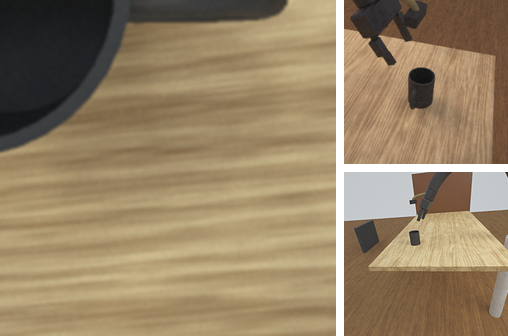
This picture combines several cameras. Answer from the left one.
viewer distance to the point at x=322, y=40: 24.6 cm
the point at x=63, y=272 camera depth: 25.0 cm
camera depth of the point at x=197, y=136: 24.7 cm
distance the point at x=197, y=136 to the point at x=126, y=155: 2.1 cm
